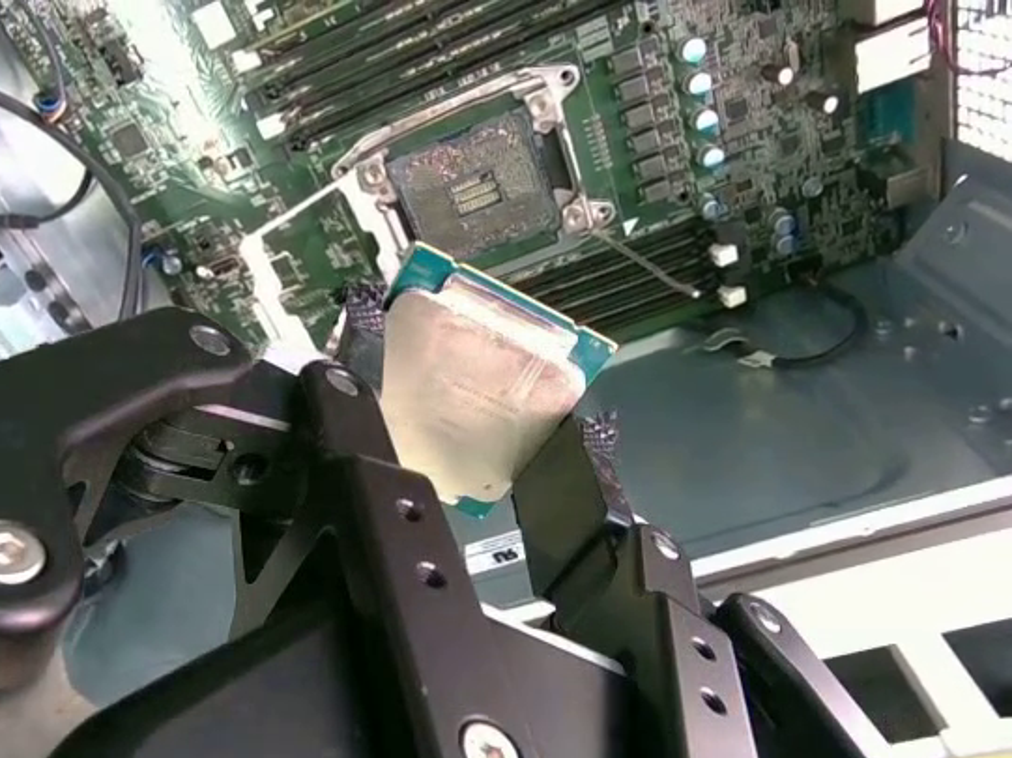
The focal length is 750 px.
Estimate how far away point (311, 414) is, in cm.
10.3
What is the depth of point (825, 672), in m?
0.104
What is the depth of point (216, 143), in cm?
29.7
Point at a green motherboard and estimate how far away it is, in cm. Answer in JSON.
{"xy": [535, 139], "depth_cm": 28.9}
